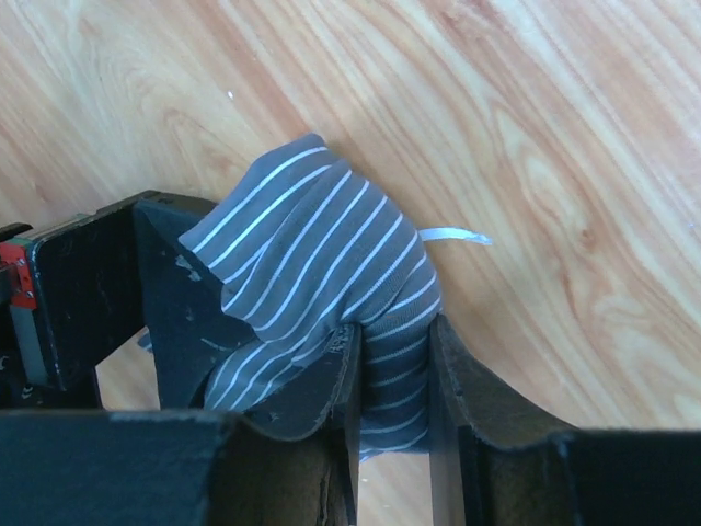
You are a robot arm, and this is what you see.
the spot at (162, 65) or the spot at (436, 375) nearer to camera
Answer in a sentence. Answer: Of the spot at (162, 65) and the spot at (436, 375), the camera is closer to the spot at (436, 375).
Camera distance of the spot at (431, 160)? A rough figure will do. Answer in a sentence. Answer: The spot at (431, 160) sits 5 inches from the camera.
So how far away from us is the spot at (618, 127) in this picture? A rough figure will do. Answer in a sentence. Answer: Looking through the camera, the spot at (618, 127) is about 4 inches away.
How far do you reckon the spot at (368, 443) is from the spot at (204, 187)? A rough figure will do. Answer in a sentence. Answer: The spot at (368, 443) and the spot at (204, 187) are 5 inches apart.
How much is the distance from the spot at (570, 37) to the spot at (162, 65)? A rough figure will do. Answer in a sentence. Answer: Measured in 3D, the distance from the spot at (570, 37) to the spot at (162, 65) is 6 inches.
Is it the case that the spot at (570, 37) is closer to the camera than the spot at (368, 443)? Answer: Yes
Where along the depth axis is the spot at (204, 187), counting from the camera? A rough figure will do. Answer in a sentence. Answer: In camera coordinates, the spot at (204, 187) has a depth of 7 inches.
